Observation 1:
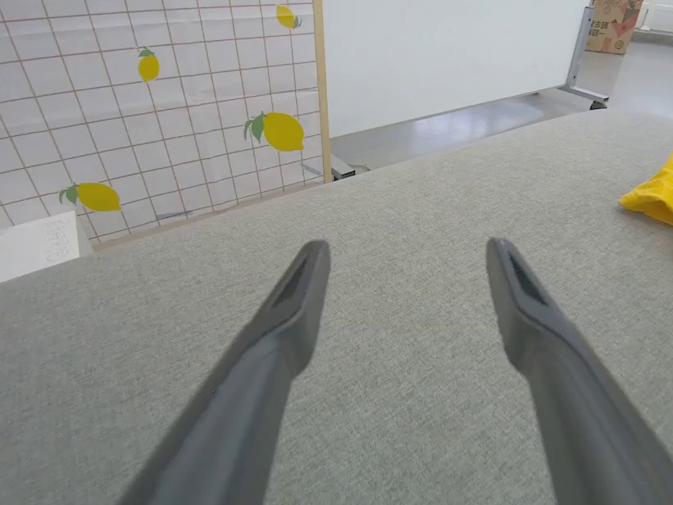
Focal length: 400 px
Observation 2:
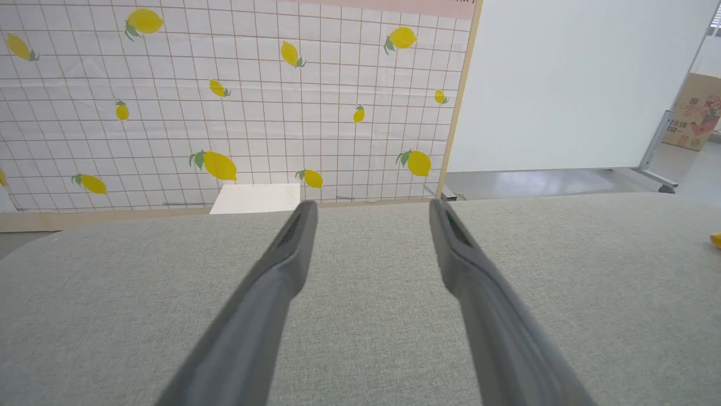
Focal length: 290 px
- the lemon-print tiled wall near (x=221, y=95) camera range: 0.691m.
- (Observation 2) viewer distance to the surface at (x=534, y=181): 1.295m.
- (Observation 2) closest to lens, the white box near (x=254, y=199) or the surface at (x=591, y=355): The surface at (x=591, y=355).
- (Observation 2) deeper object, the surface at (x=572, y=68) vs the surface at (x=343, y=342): The surface at (x=572, y=68).
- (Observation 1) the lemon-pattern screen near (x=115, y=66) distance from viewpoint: 0.618m.
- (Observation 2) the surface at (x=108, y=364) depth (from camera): 0.187m.
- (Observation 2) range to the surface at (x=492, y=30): 0.878m.
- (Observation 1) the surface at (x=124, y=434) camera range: 0.171m.
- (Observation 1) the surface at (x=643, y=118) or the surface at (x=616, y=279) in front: The surface at (x=616, y=279).
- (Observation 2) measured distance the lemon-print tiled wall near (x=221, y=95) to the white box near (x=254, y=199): 0.275m.
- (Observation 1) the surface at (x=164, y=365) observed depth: 0.196m.
